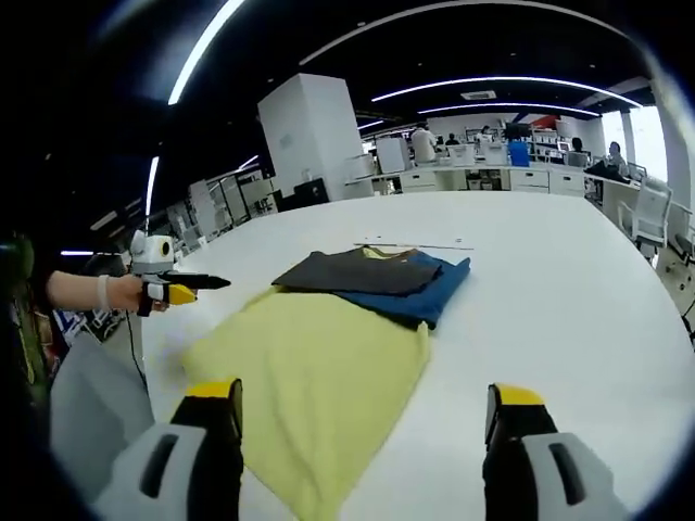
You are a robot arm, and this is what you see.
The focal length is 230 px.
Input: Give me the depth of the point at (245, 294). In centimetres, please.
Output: approx. 46.8 cm
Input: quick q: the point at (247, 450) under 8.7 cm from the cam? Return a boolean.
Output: false
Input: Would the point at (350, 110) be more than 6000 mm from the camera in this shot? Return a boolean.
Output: false
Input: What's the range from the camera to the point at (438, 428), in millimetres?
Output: approx. 151 mm
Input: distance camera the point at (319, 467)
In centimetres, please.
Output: approx. 13.6 cm
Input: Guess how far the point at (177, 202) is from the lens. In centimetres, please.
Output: approx. 447.7 cm
